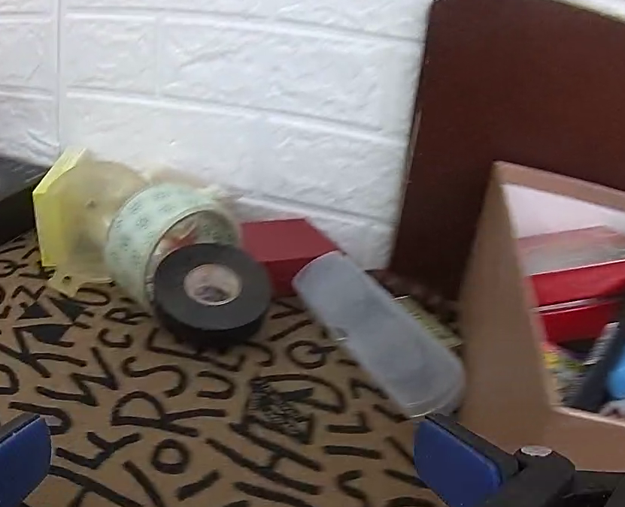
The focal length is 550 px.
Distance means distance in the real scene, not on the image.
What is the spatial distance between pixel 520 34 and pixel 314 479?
0.330 meters

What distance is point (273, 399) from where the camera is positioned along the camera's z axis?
0.327 metres

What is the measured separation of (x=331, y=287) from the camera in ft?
1.306

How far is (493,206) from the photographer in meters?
0.371

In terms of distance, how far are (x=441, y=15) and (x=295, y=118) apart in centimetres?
14.6

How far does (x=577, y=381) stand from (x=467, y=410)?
87 millimetres

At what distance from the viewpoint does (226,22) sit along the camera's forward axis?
0.431 m

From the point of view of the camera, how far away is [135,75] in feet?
1.525

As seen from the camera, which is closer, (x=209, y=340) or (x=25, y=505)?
(x=25, y=505)

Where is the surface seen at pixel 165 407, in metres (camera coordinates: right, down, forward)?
(-0.084, 0.089, 0.308)

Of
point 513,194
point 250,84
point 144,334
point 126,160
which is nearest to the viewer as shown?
point 144,334

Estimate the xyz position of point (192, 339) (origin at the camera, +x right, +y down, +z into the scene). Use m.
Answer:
(-0.075, 0.054, 0.346)

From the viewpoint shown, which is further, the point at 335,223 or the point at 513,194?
the point at 335,223

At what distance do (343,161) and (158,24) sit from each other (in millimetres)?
196

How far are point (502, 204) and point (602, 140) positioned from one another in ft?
0.424

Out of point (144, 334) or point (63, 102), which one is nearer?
point (144, 334)

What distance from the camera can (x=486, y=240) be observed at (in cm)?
37.5

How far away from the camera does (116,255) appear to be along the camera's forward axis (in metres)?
0.363

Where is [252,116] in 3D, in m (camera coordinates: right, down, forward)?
(-0.049, -0.116, 0.462)

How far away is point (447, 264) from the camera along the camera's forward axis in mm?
456

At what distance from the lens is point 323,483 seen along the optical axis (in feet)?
0.911

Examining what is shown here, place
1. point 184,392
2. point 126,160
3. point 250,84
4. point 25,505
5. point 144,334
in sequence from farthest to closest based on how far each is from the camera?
1. point 126,160
2. point 250,84
3. point 144,334
4. point 184,392
5. point 25,505

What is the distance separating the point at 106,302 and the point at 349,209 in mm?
215
